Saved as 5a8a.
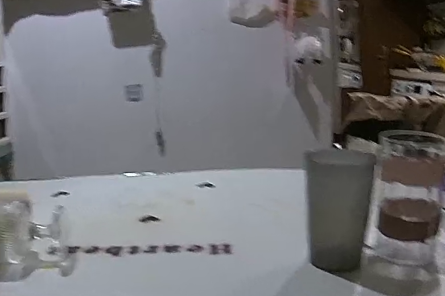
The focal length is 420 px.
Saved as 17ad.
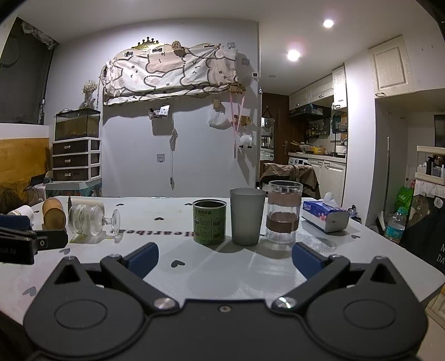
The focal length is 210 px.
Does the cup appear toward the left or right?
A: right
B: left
B

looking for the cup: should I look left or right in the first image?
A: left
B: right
B

